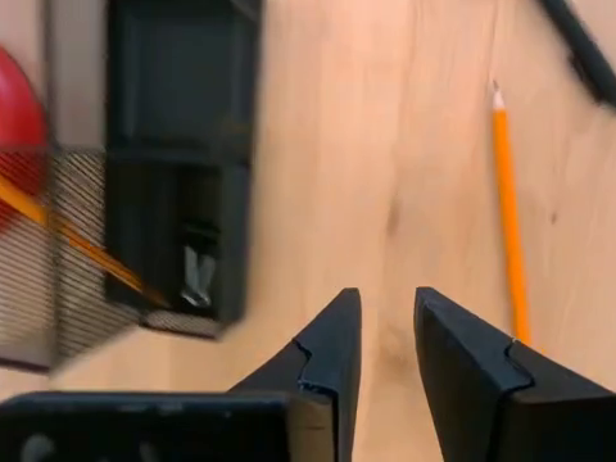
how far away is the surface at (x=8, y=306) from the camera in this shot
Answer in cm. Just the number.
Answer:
31.8
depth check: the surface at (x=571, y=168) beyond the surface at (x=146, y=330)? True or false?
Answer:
False
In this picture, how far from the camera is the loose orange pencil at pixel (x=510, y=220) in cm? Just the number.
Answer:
22.3
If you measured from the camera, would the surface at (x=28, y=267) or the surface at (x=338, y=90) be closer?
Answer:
surface at (x=338, y=90)
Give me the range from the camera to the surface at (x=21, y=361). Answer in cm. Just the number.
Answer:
21.5
